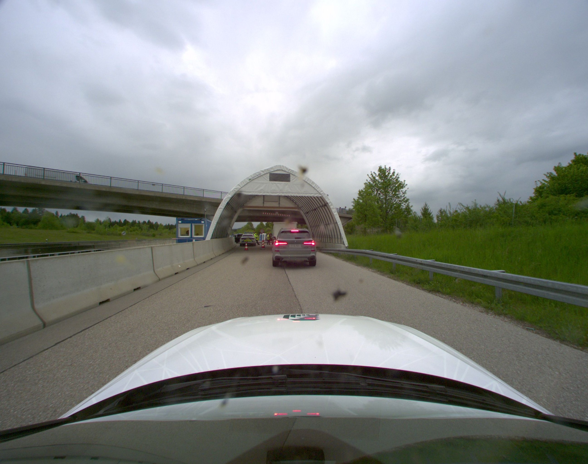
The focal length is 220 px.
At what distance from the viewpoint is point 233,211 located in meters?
23.0

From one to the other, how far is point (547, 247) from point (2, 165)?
37.9 meters

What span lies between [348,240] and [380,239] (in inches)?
140

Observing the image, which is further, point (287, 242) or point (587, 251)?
point (287, 242)

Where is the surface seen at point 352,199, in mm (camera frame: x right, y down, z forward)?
(6978, -3904, 28027)

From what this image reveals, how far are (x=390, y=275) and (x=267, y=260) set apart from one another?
6.37 m

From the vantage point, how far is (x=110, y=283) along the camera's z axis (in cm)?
536

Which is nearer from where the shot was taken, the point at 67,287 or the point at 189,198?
the point at 67,287

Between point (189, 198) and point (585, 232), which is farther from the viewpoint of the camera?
point (189, 198)

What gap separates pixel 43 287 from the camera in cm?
390

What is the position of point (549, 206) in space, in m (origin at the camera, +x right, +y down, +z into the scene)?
(12.88, -1.25, 11.26)

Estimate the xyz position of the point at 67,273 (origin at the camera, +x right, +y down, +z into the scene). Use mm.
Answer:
(-4539, 829, 4326)

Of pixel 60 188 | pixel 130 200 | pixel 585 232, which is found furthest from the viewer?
pixel 130 200

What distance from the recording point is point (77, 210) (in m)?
32.3

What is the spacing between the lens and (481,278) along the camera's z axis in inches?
184

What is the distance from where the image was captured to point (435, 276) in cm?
706

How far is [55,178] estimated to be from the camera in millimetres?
25703

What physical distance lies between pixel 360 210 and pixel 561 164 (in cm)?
1620

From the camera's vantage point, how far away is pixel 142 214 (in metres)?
37.1

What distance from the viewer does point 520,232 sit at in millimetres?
7134

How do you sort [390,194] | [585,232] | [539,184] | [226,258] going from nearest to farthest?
[585,232], [226,258], [539,184], [390,194]

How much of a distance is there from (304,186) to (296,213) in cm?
2585

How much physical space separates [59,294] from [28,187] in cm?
2992
